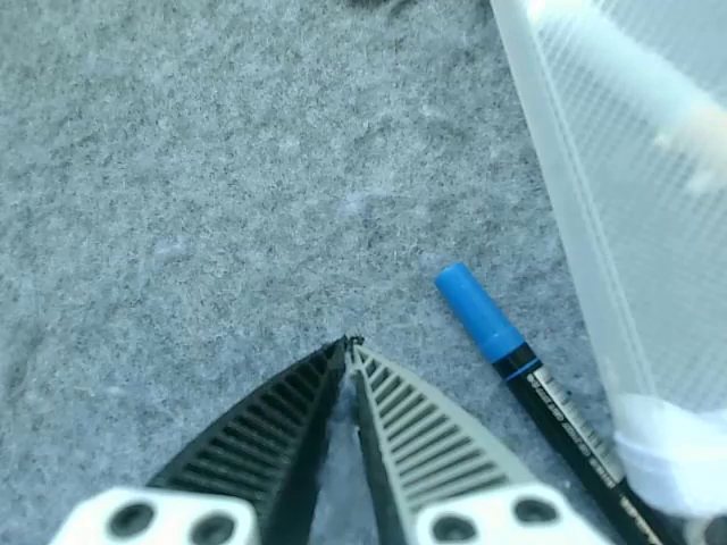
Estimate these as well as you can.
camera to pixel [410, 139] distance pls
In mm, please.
Around 142 millimeters
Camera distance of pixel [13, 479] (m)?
Around 0.177 meters
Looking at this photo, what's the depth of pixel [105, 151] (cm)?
Around 17.7 centimeters
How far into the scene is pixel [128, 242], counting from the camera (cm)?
Around 17.0 centimeters
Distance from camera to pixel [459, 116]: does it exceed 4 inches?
Yes
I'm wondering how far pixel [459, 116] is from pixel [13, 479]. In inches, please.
Around 7.5 inches
